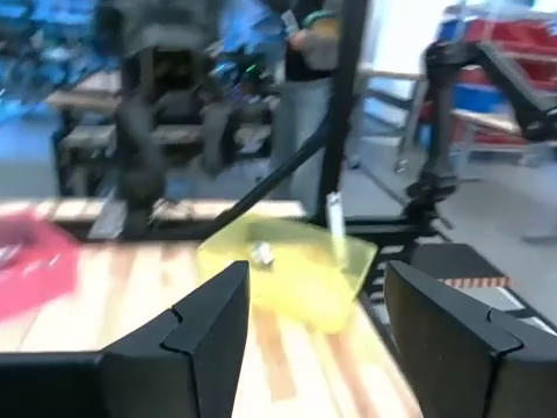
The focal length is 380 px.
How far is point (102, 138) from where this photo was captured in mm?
329

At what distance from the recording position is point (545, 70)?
14.087 ft

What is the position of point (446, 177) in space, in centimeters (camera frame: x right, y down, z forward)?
(34.4, -6.5, 76.4)

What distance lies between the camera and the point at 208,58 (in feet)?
1.068

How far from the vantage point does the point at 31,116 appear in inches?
143.27

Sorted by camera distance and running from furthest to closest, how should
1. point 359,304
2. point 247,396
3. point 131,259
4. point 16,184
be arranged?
1. point 16,184
2. point 131,259
3. point 359,304
4. point 247,396

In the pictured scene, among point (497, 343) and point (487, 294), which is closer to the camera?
point (497, 343)

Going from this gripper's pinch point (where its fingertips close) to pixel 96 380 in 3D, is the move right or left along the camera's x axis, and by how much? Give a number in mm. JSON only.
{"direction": "left", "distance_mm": 29}

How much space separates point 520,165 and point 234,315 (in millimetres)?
5642

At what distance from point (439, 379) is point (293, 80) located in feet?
6.333

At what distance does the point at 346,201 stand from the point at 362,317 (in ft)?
8.365

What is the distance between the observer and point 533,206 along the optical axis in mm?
3544

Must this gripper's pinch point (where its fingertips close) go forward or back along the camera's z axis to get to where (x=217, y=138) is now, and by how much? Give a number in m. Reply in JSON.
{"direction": "forward", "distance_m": 0.216}

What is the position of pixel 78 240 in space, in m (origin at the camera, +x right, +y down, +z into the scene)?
(-0.365, 0.058, 0.685)

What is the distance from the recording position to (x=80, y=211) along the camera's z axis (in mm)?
776

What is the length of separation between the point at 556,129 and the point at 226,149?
1.689 feet

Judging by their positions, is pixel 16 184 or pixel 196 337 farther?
pixel 16 184

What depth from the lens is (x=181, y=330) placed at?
6.6cm

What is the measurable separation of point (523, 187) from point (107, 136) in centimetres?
465.2

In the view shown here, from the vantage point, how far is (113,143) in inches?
12.86

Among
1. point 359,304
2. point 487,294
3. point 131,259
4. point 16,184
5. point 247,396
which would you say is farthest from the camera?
point 16,184

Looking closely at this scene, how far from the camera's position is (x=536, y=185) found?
4.156 metres

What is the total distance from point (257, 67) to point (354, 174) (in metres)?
1.989

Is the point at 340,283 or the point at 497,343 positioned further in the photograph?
the point at 340,283

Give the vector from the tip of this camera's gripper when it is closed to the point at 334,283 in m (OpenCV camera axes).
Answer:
(0.087, 0.111, 0.546)

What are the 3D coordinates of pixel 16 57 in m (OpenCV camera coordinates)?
(-2.363, -1.368, 3.404)

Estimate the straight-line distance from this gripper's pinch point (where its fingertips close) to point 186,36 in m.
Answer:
0.288
